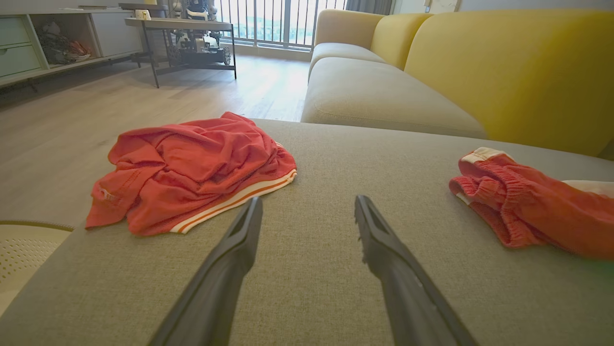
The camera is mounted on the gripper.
Which is nearer to us in this shot, the spot at column 355, row 16 or the spot at column 221, row 179?
Answer: The spot at column 221, row 179.
What's the distance to the spot at column 432, row 70 from the camera position?
Answer: 108.8 cm.
What's the range from the camera to the spot at column 278, row 179?
Answer: 29.8 cm.
The spot at column 289, row 203: more than 40 cm from the lens or not? True or false?
Answer: False.
the spot at column 205, row 172 vs the spot at column 386, row 43, which is further away
Answer: The spot at column 386, row 43.
The spot at column 355, row 16 to the spot at column 386, row 43, how far?
Answer: 65.8 cm.
The spot at column 205, row 172 is how far from the spot at column 289, row 203?
Answer: 10.0 cm.
